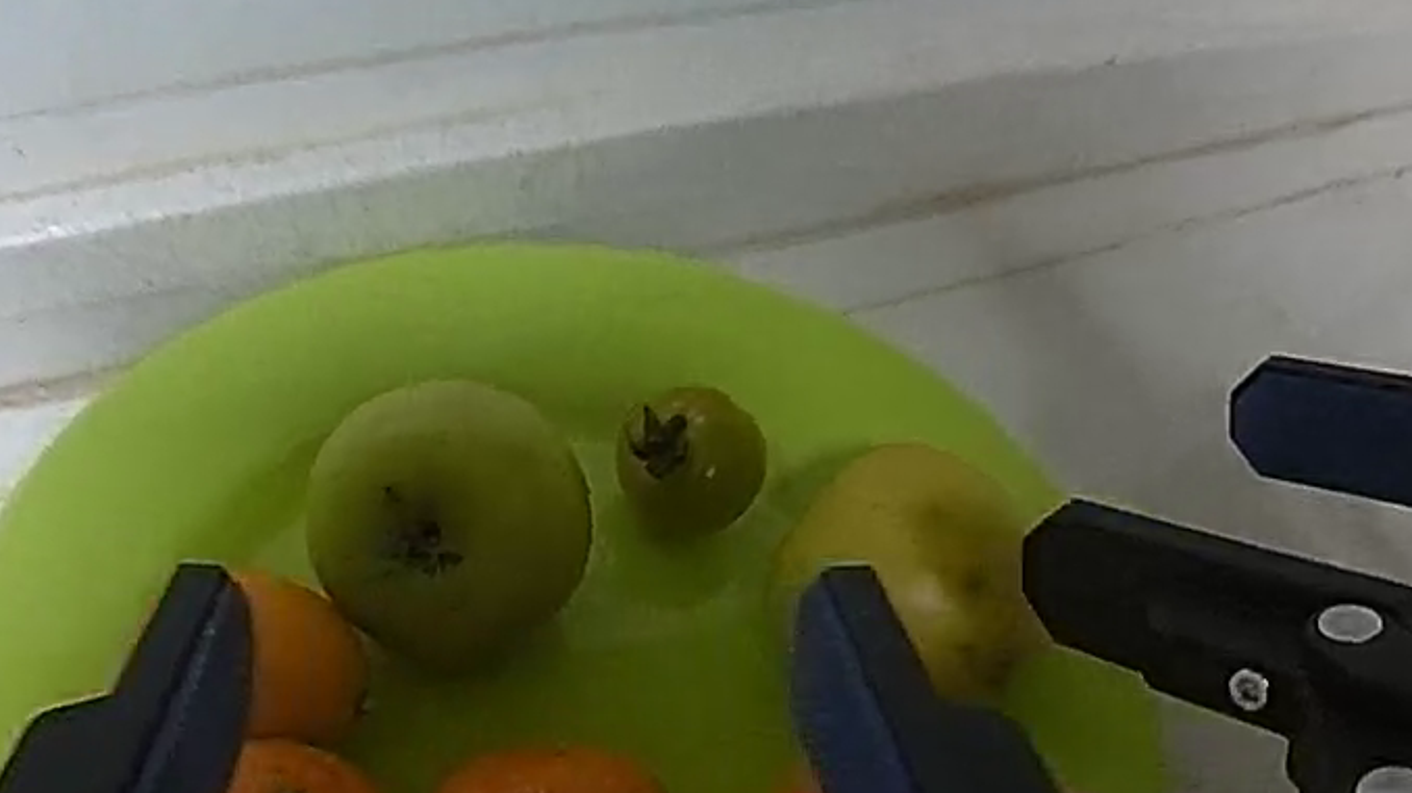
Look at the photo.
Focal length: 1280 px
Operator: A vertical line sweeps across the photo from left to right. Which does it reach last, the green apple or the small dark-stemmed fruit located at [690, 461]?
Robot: the small dark-stemmed fruit
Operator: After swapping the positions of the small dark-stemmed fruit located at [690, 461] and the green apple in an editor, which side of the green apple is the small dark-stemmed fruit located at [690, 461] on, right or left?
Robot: left
